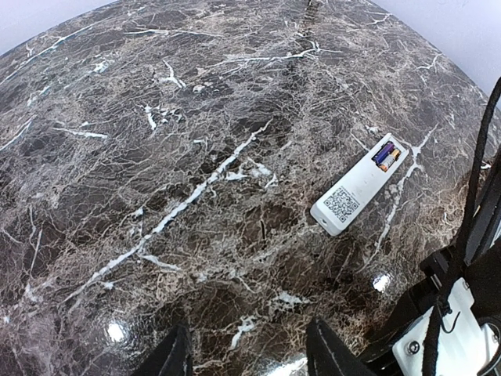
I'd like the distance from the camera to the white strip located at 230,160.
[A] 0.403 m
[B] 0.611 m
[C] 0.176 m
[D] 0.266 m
[D] 0.266 m
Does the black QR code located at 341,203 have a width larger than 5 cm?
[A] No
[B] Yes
[A] No
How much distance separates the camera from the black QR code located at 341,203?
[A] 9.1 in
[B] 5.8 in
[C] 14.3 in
[A] 9.1 in
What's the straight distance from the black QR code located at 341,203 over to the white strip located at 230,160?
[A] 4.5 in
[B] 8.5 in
[A] 4.5 in
